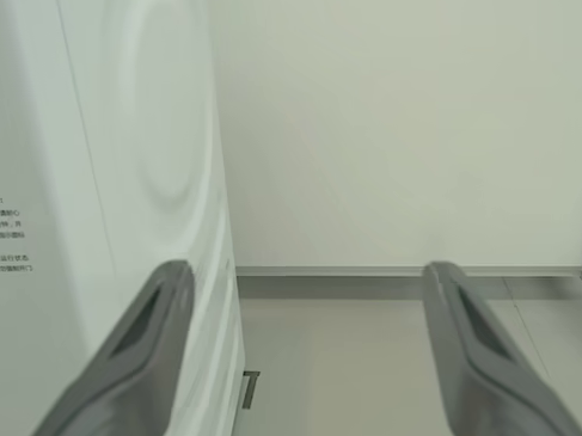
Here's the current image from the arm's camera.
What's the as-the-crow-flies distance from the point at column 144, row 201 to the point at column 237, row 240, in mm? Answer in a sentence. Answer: The actual distance between the point at column 144, row 201 and the point at column 237, row 240 is close to 556 mm.
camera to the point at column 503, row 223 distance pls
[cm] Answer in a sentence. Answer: The camera is separated from the point at column 503, row 223 by 96 cm.
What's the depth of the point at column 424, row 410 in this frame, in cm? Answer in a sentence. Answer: The range from the camera to the point at column 424, row 410 is 80 cm.
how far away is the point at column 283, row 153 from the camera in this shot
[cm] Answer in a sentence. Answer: The point at column 283, row 153 lies at roughly 93 cm from the camera.
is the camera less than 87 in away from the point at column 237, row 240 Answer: yes
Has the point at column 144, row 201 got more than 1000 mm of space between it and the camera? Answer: no
